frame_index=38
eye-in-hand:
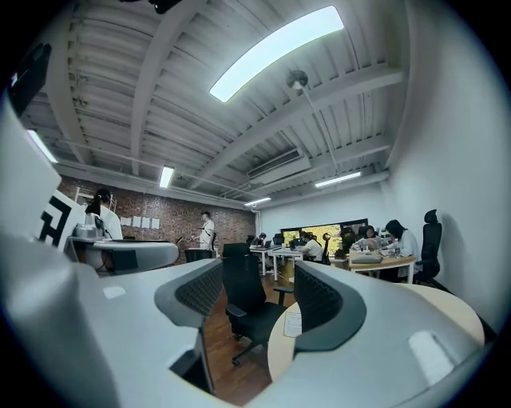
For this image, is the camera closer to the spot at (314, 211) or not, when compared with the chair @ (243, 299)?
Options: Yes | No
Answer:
No
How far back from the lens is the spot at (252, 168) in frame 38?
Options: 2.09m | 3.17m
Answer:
3.17m
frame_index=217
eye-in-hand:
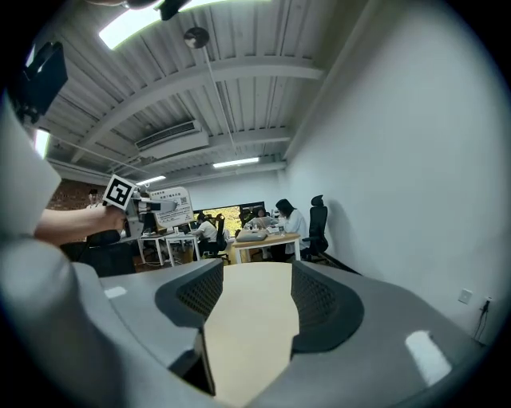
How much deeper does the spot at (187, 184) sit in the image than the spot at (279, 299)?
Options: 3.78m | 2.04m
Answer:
3.78m
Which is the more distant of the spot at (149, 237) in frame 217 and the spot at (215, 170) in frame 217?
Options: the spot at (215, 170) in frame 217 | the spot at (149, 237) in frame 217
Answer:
the spot at (215, 170) in frame 217
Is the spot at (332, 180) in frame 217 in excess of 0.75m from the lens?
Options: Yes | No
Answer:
Yes
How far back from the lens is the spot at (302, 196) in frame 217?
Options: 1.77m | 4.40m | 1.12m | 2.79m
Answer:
2.79m
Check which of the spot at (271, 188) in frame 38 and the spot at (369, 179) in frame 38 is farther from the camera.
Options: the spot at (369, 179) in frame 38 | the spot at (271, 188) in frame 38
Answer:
the spot at (271, 188) in frame 38
